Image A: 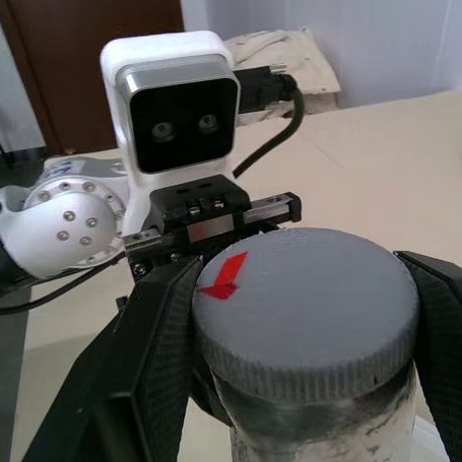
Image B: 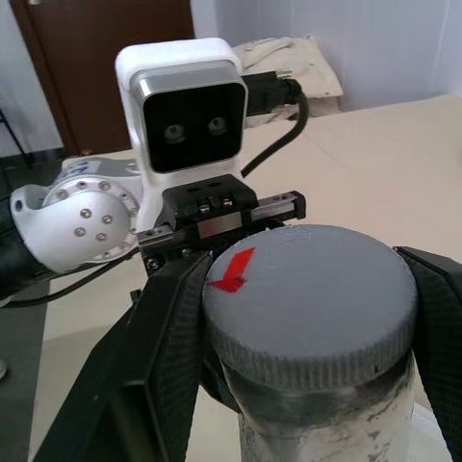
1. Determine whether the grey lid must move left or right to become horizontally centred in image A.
left
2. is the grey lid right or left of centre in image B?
right
